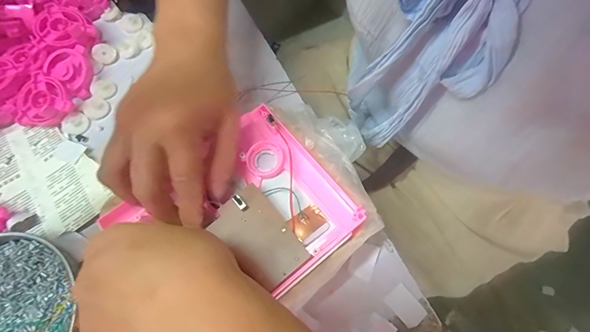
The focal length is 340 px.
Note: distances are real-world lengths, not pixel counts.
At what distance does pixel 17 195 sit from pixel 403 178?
38.0 centimetres

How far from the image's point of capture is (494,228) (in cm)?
34.4

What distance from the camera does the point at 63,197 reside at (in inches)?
12.57

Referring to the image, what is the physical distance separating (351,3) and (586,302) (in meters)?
1.021

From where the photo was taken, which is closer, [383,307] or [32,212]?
[383,307]

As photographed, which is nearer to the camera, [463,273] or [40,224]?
[40,224]

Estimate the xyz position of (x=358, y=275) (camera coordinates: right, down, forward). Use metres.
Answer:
(0.053, 0.090, 0.285)

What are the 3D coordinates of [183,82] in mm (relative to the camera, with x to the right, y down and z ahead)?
(-77, -58, 239)

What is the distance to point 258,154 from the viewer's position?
296 millimetres

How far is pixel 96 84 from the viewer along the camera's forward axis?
1.191ft

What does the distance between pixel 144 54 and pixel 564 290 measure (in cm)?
109.7

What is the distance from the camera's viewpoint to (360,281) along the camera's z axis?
11.14 inches

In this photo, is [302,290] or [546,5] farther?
[302,290]

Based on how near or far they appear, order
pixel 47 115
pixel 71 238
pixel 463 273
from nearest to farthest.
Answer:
pixel 71 238
pixel 47 115
pixel 463 273

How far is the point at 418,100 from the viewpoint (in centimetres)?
24.4

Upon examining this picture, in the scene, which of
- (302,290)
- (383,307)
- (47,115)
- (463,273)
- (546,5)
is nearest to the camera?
(546,5)

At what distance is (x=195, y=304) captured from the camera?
148mm

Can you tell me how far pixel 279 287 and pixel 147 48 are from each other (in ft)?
0.986

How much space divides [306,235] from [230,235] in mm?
57

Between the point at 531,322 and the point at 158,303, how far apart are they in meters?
1.038

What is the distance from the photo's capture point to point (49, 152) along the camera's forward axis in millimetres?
341

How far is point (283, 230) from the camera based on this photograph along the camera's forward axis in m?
0.262

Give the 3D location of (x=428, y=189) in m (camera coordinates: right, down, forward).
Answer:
(0.144, 0.026, 0.366)
